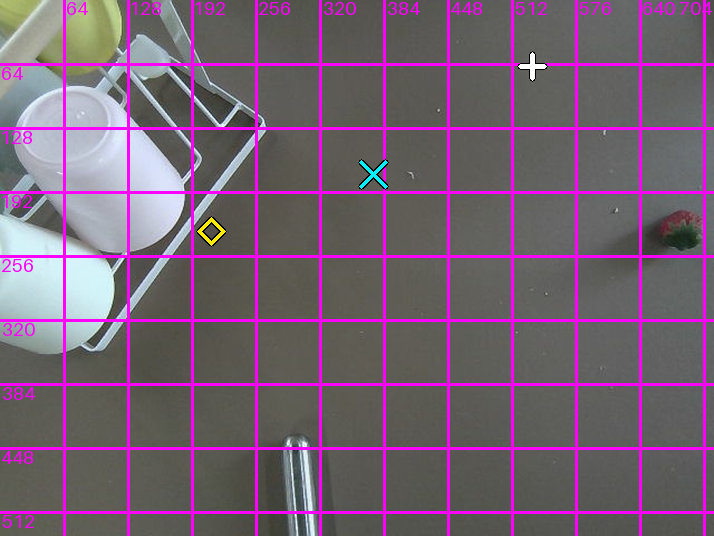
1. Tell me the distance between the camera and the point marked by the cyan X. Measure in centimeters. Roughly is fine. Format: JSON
{"result_cm": 44}
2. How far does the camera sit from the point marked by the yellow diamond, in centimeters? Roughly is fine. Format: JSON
{"result_cm": 42}
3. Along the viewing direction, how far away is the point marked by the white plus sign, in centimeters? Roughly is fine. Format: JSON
{"result_cm": 46}
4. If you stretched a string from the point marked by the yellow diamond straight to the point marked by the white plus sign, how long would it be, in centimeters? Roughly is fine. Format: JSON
{"result_cm": 31}
